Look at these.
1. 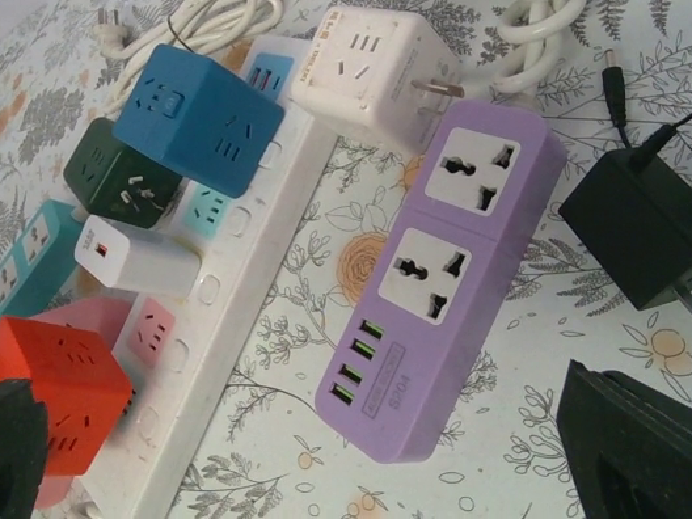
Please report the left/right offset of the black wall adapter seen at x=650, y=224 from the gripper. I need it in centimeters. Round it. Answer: 11 centimetres right.
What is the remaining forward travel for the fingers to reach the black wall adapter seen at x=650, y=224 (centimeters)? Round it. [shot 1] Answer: 10 centimetres.
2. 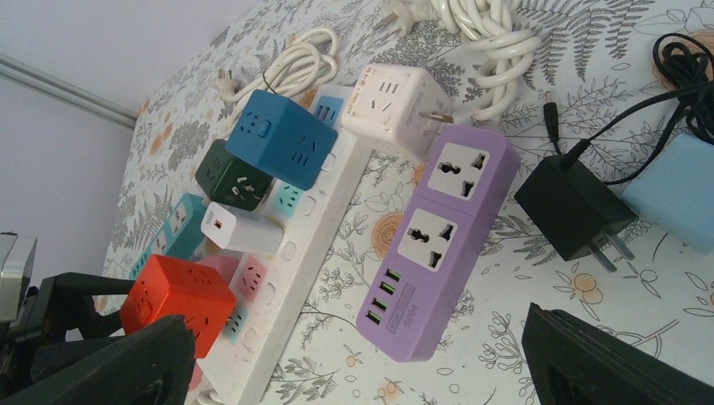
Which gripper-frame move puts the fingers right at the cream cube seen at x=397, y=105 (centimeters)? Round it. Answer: 2 centimetres right, 3 centimetres up and 19 centimetres forward.
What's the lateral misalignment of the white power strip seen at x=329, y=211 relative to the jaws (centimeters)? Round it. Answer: 3 centimetres left.
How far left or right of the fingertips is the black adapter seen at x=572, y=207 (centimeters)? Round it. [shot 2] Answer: 11 centimetres right.
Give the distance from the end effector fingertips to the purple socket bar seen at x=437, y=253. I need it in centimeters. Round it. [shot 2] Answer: 14 centimetres.
